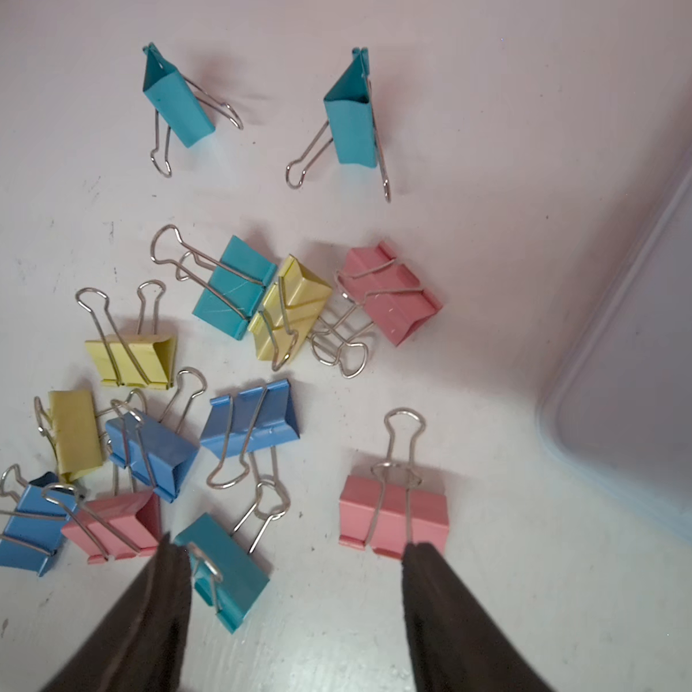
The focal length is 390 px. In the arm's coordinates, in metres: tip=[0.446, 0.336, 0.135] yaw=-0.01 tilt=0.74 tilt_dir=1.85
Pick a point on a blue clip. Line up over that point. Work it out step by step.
Blue clip: at (255, 421)
Going straight down, the gripper lands at: (357, 505)
Error right in the picture ~ -0.055 m
Error up in the picture ~ 0.039 m
Picture right, in the arm's axes = (cos(yaw), sin(yaw)) = (cos(-0.01), sin(-0.01)) = (1.000, -0.010)
Picture up, in the arm's axes = (-sin(yaw), cos(yaw)) = (0.010, 1.000)
Move = error right * picture right + error up * picture up = -0.055 * (1.000, -0.010) + 0.039 * (0.010, 1.000) = (-0.055, 0.040) m
Goal = tip + move = (0.446, 0.336) + (-0.055, 0.040) = (0.391, 0.376) m
Distance to move = sqrt((-0.055)**2 + 0.040**2) = 0.068 m
Lined up to begin with (within 0.02 m)? 0.068 >= 0.02, so no
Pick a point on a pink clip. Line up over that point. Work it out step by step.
Pink clip: at (378, 279)
Going straight down, the gripper lands at: (357, 505)
Error right in the picture ~ 0.015 m
Error up in the picture ~ 0.110 m
Picture right, in the arm's axes = (cos(yaw), sin(yaw)) = (cos(-0.01), sin(-0.01)) = (1.000, -0.010)
Picture up, in the arm's axes = (-sin(yaw), cos(yaw)) = (0.010, 1.000)
Move = error right * picture right + error up * picture up = 0.015 * (1.000, -0.010) + 0.110 * (0.010, 1.000) = (0.016, 0.110) m
Goal = tip + move = (0.446, 0.336) + (0.016, 0.110) = (0.462, 0.446) m
Distance to move = sqrt(0.016**2 + 0.110**2) = 0.111 m
Lined up to begin with (within 0.02 m)? 0.111 >= 0.02, so no
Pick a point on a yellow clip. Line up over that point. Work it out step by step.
Yellow clip: at (308, 292)
Going straight down, the gripper lands at: (357, 505)
Error right in the picture ~ -0.023 m
Error up in the picture ~ 0.106 m
Picture right, in the arm's axes = (cos(yaw), sin(yaw)) = (cos(-0.01), sin(-0.01)) = (1.000, -0.010)
Picture up, in the arm's axes = (-sin(yaw), cos(yaw)) = (0.010, 1.000)
Move = error right * picture right + error up * picture up = -0.023 * (1.000, -0.010) + 0.106 * (0.010, 1.000) = (-0.022, 0.106) m
Goal = tip + move = (0.446, 0.336) + (-0.022, 0.106) = (0.424, 0.442) m
Distance to move = sqrt((-0.022)**2 + 0.106**2) = 0.108 m
Lined up to begin with (within 0.02 m)? 0.108 >= 0.02, so no
